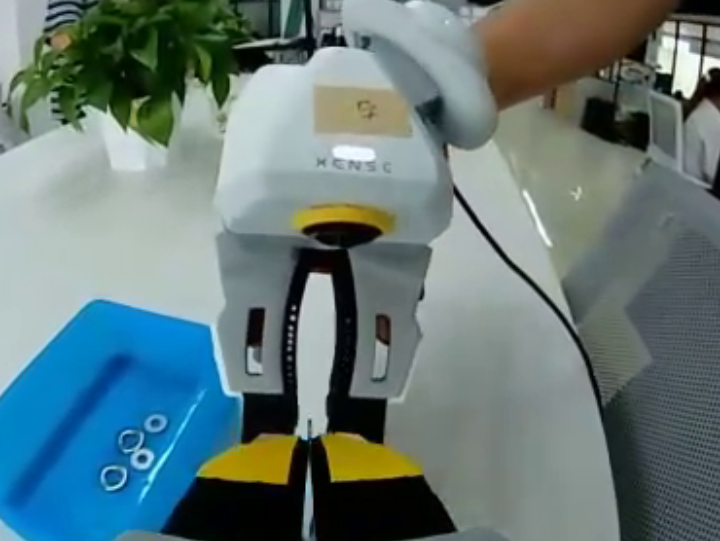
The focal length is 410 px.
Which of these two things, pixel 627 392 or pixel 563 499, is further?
pixel 627 392

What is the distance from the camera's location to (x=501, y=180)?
25.38 inches

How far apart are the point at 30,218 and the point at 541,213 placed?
2.758 metres

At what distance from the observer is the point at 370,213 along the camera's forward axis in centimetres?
10.6

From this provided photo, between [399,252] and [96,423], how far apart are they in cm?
22.7

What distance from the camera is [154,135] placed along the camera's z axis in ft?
1.675

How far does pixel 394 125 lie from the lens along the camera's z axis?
3.97 inches

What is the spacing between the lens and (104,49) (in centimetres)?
42.2

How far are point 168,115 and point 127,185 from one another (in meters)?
0.137

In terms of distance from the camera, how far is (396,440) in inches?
9.66

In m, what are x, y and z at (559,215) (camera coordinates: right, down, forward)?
(1.383, -0.360, 2.581)

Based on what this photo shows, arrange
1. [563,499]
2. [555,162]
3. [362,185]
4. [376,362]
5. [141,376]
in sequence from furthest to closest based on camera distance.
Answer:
[555,162] → [141,376] → [563,499] → [376,362] → [362,185]

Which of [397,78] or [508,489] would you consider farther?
[508,489]

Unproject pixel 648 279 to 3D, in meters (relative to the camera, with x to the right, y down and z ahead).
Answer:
(0.263, 0.011, 0.304)

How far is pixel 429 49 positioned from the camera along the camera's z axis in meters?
0.104

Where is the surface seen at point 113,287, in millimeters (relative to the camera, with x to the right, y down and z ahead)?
(-237, 18, 347)

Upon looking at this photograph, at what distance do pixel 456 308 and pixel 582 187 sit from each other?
332.4 cm

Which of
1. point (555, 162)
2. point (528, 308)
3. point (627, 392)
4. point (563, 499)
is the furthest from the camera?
point (555, 162)

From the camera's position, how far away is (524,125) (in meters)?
4.550

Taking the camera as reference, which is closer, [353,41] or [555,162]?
[353,41]

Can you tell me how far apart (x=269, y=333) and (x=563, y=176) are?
12.125 ft

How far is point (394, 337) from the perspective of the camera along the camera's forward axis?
0.535ft

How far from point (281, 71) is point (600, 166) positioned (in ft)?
14.597
